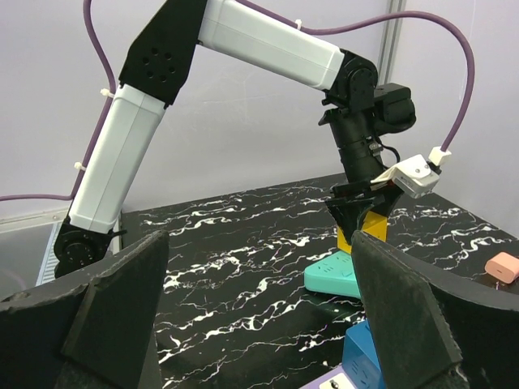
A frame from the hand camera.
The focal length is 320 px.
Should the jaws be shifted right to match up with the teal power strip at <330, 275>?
yes

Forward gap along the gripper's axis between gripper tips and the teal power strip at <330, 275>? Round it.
The teal power strip at <330, 275>: 6 inches.

